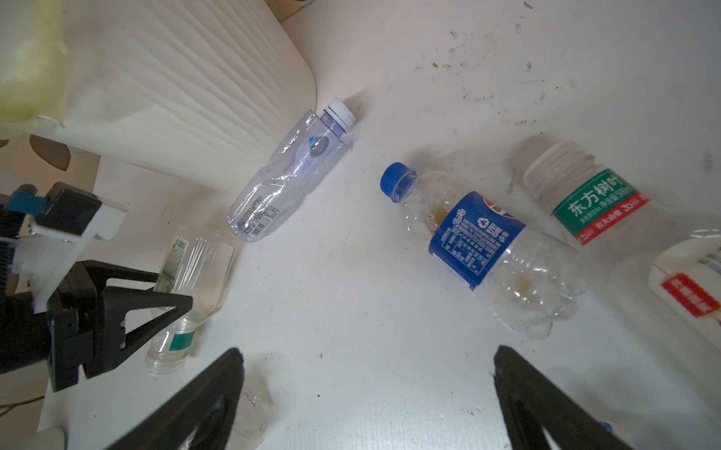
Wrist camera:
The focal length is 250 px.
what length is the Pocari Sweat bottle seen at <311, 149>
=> About 18.1 cm, I think.
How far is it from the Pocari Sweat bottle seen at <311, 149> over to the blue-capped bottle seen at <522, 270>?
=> 21.4 cm
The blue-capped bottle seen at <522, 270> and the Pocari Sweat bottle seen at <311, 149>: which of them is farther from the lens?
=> The Pocari Sweat bottle is further.
